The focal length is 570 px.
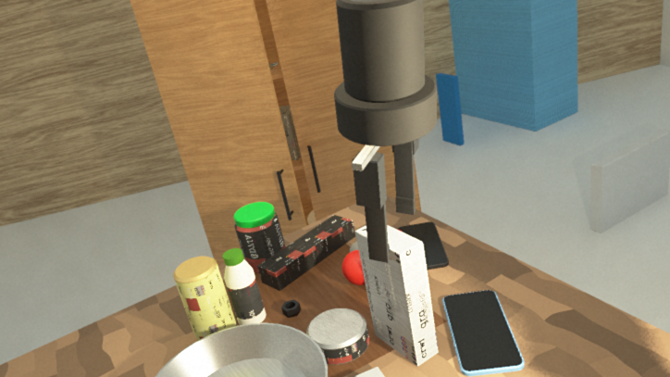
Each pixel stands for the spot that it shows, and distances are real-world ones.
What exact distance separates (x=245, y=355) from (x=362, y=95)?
1.690ft

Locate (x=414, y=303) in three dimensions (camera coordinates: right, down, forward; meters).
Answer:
(0.097, 0.142, 0.710)

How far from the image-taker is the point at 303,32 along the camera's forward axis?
165.9 cm

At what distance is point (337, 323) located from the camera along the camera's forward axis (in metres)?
0.80

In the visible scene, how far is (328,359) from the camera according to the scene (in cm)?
77.0

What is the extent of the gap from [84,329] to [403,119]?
0.78m

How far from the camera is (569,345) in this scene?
2.411 feet

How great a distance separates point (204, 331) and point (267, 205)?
257mm

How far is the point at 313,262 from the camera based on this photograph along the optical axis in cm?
100.2

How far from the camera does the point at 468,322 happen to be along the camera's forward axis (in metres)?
0.79

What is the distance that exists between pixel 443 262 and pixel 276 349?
0.31m

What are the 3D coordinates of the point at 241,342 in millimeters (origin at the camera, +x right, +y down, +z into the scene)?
(-133, 220, 813)

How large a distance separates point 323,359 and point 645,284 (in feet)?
5.38

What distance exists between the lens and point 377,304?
77.2 cm

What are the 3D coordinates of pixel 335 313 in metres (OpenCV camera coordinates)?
(0.001, 0.179, 0.820)

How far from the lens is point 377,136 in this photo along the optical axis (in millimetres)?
428

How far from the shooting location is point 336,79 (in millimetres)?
1731
